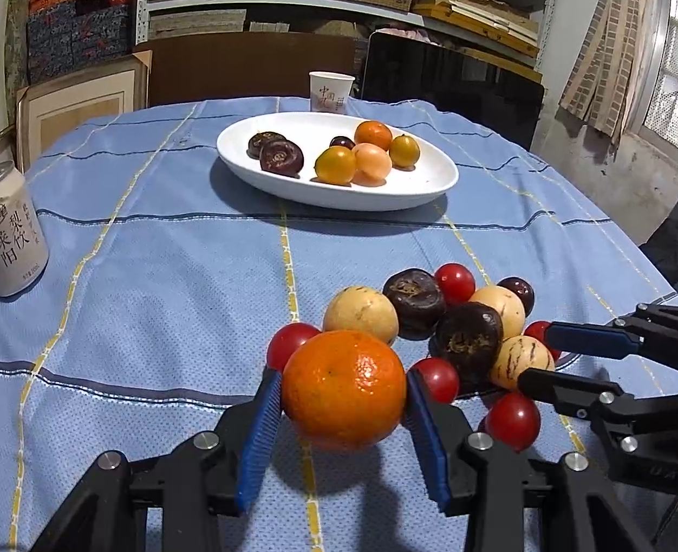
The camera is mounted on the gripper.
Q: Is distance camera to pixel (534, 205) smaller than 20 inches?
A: Yes.
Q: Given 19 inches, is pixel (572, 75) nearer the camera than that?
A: No.
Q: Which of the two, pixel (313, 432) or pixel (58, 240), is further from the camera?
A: It would be pixel (58, 240).
